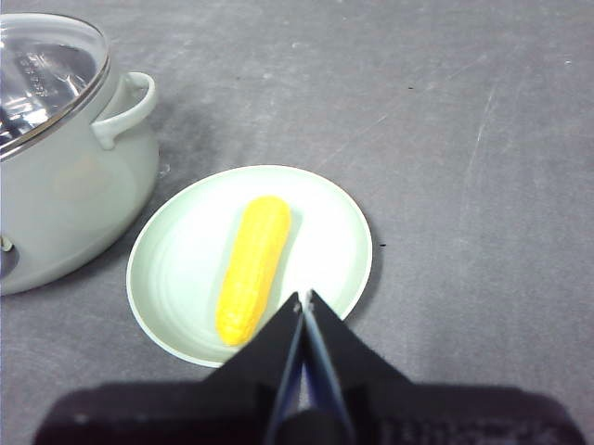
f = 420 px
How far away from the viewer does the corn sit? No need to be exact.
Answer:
approximately 13 inches
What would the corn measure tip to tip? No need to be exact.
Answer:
approximately 5 inches
